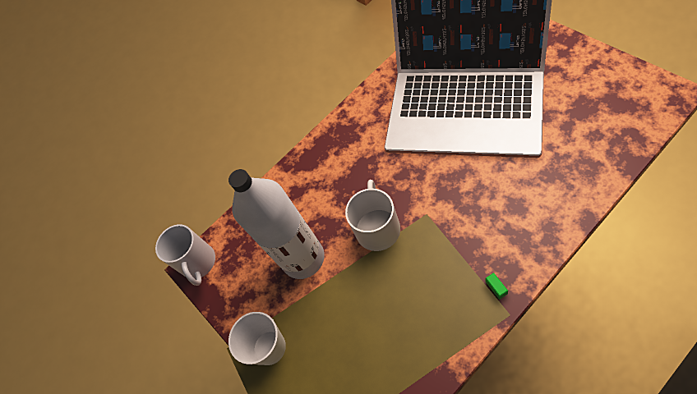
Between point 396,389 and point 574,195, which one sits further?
point 574,195

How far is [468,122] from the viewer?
106.2 centimetres

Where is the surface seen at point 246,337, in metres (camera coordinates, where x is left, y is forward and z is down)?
(0.182, 0.923, 0.250)

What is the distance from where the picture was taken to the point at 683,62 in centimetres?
205.6

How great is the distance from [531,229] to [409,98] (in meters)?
0.383

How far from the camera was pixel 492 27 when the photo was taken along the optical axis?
1.045m

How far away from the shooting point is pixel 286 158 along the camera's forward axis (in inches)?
44.80

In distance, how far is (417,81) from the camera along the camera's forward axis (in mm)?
1142

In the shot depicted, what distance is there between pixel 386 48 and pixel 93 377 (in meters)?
1.863

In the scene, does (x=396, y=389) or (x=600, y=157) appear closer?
(x=396, y=389)

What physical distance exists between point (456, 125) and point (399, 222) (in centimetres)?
24.4

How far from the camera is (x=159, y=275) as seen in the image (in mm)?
2136

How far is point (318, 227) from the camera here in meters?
1.039

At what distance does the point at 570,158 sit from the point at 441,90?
298 mm

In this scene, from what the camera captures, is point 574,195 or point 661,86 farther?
point 661,86

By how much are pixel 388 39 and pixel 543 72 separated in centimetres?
148.9

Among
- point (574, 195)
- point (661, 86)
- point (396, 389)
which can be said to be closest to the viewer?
point (396, 389)

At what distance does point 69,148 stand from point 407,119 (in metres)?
2.143

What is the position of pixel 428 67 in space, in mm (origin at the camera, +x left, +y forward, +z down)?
(-175, 1138, -283)

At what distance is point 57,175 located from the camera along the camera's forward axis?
253.8 cm

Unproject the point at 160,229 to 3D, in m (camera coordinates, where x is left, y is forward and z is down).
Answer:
(0.810, 2.245, 0.140)

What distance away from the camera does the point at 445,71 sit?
113.5cm

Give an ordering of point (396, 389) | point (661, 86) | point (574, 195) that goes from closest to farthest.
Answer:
point (396, 389) → point (574, 195) → point (661, 86)
